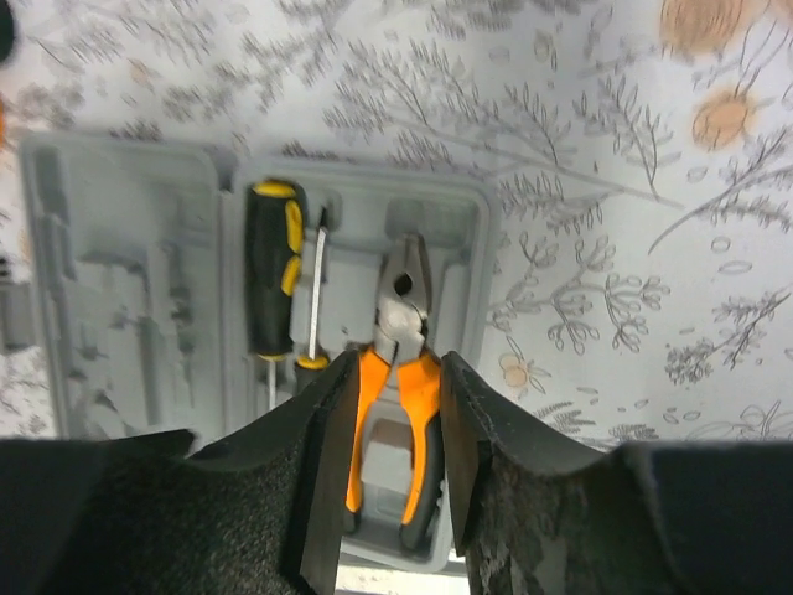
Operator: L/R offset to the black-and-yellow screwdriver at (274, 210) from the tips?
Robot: 5.6 cm to the left
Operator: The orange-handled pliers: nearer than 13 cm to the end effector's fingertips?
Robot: yes
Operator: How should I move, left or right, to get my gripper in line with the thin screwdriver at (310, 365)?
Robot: left
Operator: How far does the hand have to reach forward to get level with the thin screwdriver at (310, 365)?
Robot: 4.6 cm
